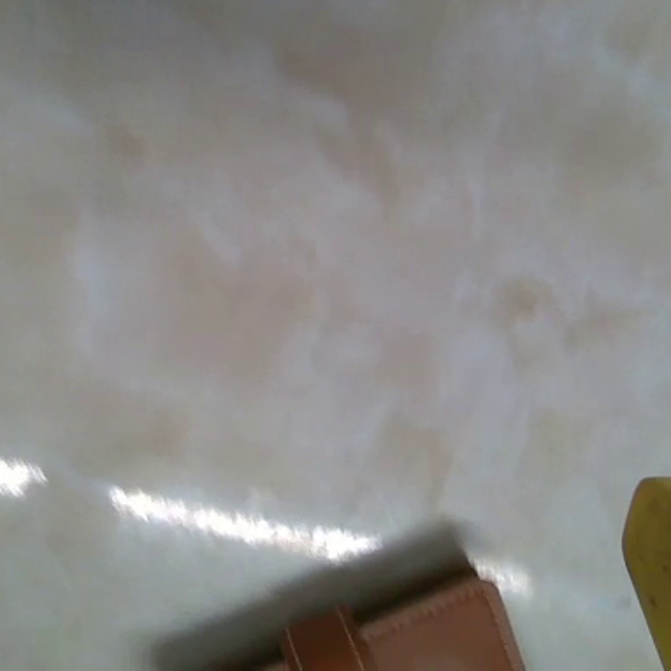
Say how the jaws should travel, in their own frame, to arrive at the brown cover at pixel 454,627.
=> It's 0.050 m right, 0.112 m down and 0.062 m forward.
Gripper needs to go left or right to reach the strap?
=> Should be right.
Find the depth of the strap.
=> Looks like 0.194 m.
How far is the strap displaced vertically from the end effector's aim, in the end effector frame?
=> Roughly 0.111 m down.
